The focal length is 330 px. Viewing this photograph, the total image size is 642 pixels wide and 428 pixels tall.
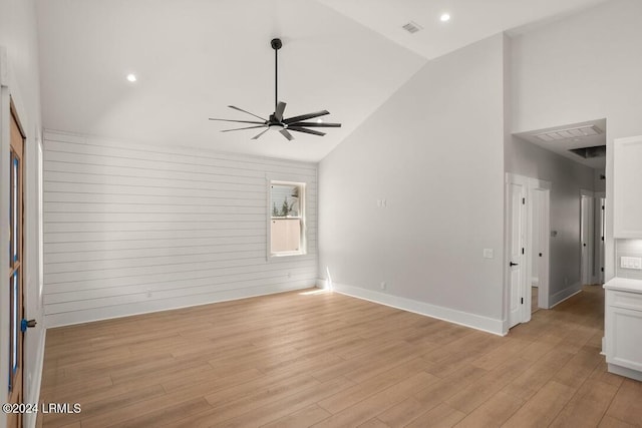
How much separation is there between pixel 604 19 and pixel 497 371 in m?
4.25

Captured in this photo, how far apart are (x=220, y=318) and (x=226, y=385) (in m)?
2.28

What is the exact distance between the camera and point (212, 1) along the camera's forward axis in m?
3.54

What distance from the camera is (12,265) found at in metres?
1.71

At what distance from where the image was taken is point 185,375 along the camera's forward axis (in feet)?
11.4

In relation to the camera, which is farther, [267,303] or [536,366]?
[267,303]

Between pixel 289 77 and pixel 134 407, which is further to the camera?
pixel 289 77

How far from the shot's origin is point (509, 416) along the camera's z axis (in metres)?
2.74

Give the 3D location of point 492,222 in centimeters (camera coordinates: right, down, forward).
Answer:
(241, 11, 471)

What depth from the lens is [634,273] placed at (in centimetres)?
371

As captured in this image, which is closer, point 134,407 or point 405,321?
point 134,407

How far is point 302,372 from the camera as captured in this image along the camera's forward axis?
3.55m

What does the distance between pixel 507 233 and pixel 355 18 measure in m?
3.52

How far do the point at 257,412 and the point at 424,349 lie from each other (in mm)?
2241

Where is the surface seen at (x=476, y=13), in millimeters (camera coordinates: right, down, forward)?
(1889, -2429, 4051)

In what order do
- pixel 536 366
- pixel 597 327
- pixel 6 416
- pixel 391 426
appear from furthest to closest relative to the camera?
1. pixel 597 327
2. pixel 536 366
3. pixel 391 426
4. pixel 6 416

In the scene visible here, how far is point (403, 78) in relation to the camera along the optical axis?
567 cm

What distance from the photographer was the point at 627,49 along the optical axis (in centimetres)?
380

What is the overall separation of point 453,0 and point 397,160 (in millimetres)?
2667

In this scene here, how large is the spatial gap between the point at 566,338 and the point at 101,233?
6.90 meters

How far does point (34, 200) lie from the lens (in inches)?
119

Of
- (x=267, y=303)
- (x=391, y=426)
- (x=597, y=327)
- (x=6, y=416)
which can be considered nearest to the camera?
(x=6, y=416)

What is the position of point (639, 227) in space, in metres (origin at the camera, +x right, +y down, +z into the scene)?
(3.31, 0.14, 3.47)
